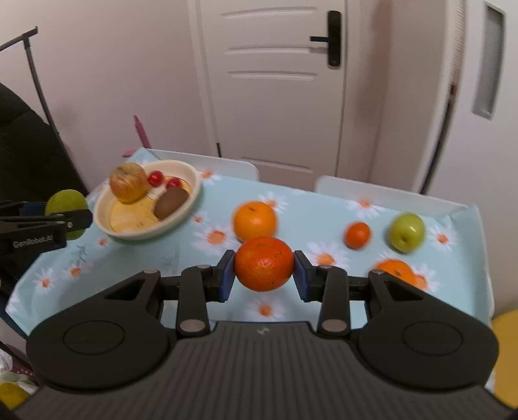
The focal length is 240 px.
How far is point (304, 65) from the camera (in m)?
1.038
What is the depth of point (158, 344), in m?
0.046
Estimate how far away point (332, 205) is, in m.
0.373
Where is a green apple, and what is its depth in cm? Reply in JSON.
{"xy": [406, 232], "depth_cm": 27.2}
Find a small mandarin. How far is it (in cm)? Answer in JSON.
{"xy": [357, 234], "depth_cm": 29.6}
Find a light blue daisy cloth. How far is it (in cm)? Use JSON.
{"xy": [162, 258], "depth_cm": 31.5}
